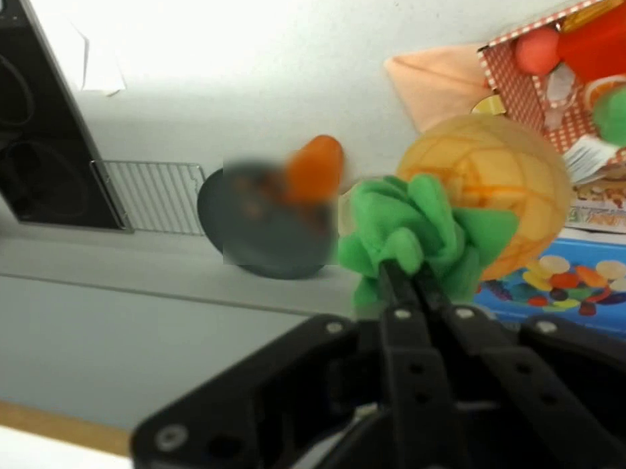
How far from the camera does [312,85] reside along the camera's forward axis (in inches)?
27.42

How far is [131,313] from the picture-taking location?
3.074 ft

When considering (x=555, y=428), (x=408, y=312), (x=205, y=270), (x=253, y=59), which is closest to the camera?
(x=555, y=428)

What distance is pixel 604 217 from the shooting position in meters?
0.548

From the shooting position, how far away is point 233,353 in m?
0.839

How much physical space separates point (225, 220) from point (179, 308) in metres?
0.196

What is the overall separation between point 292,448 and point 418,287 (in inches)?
2.39

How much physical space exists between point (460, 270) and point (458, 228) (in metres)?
0.015

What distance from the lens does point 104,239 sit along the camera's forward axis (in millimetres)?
1065

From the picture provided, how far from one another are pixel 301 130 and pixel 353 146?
83mm

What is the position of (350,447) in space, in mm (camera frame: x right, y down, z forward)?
(7, 37, 87)

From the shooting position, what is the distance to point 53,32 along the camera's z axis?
0.763 meters

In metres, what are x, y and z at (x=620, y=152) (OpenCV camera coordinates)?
(0.338, -0.091, 0.542)

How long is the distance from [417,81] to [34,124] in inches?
27.64

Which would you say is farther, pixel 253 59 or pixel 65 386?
pixel 65 386

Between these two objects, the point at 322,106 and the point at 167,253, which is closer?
the point at 322,106

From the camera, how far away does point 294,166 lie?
693 mm

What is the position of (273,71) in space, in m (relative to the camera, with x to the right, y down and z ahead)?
(-0.056, -0.233, 0.698)

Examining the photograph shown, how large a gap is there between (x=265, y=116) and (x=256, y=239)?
250 mm

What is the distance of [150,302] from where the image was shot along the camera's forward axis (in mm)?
952

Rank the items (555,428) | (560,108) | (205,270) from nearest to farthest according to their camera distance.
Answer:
(555,428)
(560,108)
(205,270)

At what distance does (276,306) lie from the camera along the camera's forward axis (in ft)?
2.977
